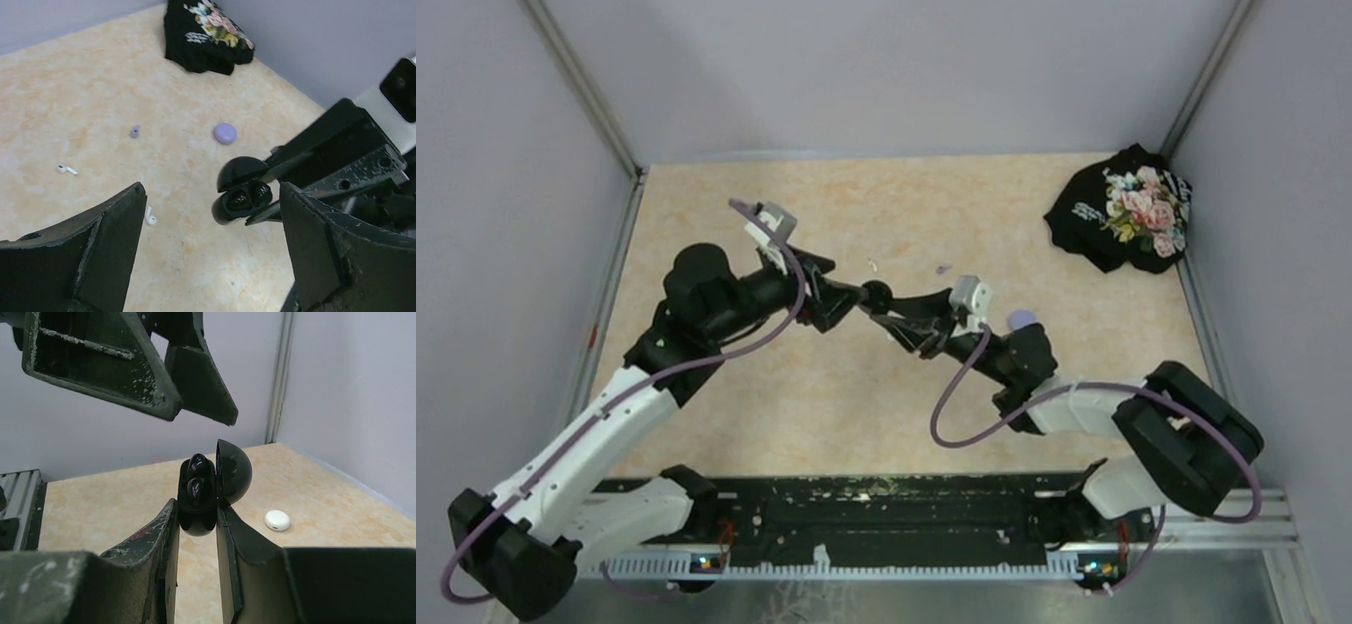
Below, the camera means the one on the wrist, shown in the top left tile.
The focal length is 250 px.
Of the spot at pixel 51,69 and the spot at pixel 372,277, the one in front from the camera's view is the spot at pixel 372,277.
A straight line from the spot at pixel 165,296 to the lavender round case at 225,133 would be 31.7 cm long.
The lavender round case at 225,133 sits 53.5 cm from the camera.
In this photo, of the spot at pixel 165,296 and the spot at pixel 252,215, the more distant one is the spot at pixel 165,296.
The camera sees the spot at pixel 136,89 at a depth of 55.5 cm.
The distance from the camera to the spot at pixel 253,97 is 65.3 cm.
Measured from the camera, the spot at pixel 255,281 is 41.2 cm away.
